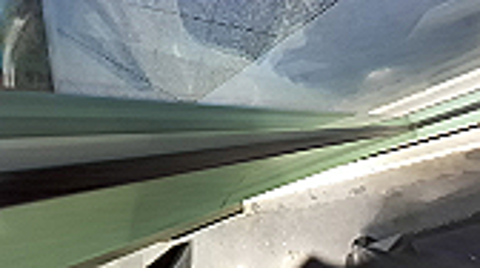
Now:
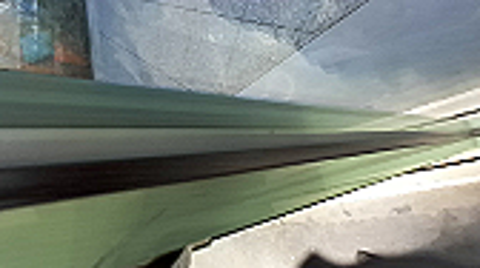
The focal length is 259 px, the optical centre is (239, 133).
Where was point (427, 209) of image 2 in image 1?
[378, 188]
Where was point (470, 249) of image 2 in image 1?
[411, 219]
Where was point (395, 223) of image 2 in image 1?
[354, 203]
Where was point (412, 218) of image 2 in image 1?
[367, 197]
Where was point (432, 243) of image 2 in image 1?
[383, 217]
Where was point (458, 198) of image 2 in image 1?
[402, 177]
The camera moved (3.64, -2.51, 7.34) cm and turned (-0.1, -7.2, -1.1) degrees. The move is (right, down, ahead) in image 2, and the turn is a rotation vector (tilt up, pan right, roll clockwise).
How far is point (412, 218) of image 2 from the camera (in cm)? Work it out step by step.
Same point in image 1: (367, 197)
Lens distortion: small
Corrected for the turn = (367, 197) rotated by (0.1, 7.2, 1.1) degrees = (409, 204)
Shift in y = 204 - 218 = -14 px
Pixels from centre = 204 - 133 = 71 px
Depth = (focal length × move down - pixels from centre × move ahead) / shift = (259 × (-2.51) - 71 × 7.34) / (-14) = (-650.09 - 521.14) / (-14) = -1171.23 / (-14) = 83.7 cm
